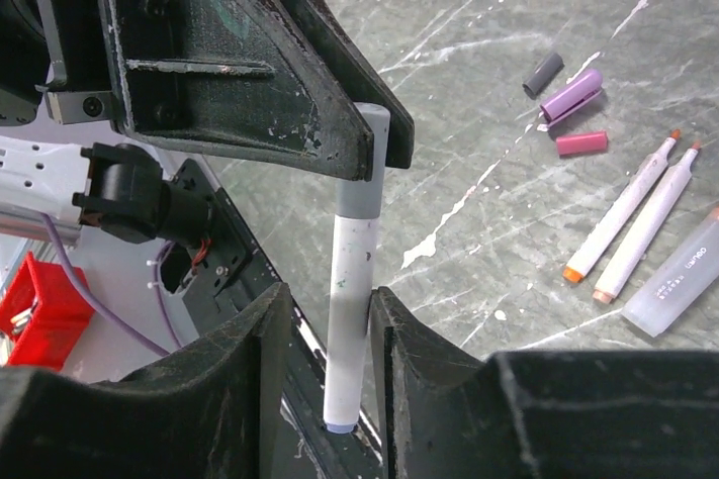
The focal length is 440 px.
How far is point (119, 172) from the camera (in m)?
0.416
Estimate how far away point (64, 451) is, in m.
0.040
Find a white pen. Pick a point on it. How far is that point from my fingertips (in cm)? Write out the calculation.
Where the fingertips would meet: at (330, 295), depth ≈ 14.9 cm
White pen: at (653, 166), depth ≈ 26.7 cm
Forward = object depth - fingertip depth = 26.7 - 14.9 = 11.8 cm
Right of the fingertips ≈ 19.4 cm
Down from the fingertips ≈ -6.4 cm
Total distance = √(forward² + right² + down²) = √(11.8² + 19.4² + (-6.4)²) = 23.6 cm
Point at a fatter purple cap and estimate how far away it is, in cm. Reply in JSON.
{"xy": [581, 90], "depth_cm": 29.4}
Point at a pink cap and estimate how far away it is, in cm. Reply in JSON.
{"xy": [588, 141], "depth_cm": 29.5}
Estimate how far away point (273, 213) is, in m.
0.475
